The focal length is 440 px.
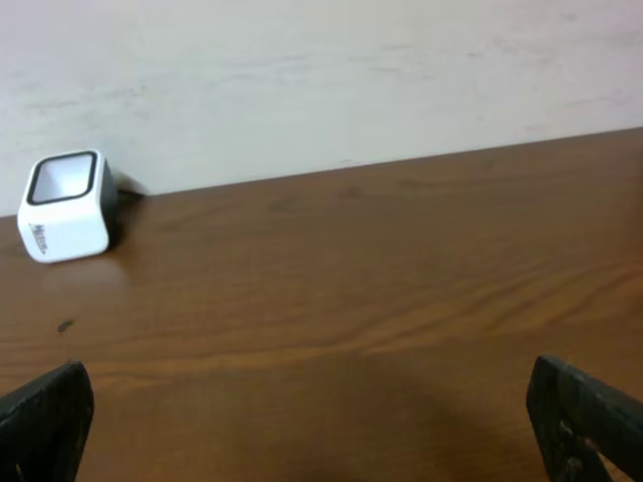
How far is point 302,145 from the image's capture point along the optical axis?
589 mm

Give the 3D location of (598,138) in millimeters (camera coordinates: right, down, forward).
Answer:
(386, -143, 621)

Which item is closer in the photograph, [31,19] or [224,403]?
[224,403]

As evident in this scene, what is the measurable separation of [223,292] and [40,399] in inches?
12.73

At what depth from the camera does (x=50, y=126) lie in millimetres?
537

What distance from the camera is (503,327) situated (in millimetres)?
330

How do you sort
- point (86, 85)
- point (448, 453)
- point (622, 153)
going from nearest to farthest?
point (448, 453) → point (86, 85) → point (622, 153)

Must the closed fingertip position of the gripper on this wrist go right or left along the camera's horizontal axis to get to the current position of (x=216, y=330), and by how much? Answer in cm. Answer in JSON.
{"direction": "left", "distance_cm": 8.2}

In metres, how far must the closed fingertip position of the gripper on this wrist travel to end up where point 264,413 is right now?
0.206

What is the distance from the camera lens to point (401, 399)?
284 mm

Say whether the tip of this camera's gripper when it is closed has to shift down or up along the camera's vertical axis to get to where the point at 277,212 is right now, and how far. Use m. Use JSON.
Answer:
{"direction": "up", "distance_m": 0.069}

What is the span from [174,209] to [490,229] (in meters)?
0.380

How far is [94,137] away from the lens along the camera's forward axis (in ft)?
1.807

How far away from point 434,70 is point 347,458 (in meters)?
0.478

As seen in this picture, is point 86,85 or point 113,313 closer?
point 113,313

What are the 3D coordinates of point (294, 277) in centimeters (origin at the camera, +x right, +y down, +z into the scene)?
(-2.6, 3.4, 40.8)

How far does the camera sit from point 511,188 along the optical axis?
0.517 m

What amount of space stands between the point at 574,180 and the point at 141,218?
1.734 ft

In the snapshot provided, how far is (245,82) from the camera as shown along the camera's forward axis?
1.768 feet

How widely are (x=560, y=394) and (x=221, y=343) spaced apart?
0.289 meters

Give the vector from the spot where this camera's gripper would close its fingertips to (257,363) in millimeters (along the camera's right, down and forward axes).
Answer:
(-43, 56, 225)

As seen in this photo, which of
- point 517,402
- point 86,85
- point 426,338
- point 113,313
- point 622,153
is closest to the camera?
point 517,402

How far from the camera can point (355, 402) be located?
28.5 cm

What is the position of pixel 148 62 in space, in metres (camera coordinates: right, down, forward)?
(-0.210, -0.216, 0.513)

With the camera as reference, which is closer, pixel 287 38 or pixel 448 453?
pixel 448 453

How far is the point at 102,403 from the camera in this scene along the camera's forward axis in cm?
30.0

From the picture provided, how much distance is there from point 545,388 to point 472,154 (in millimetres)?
567
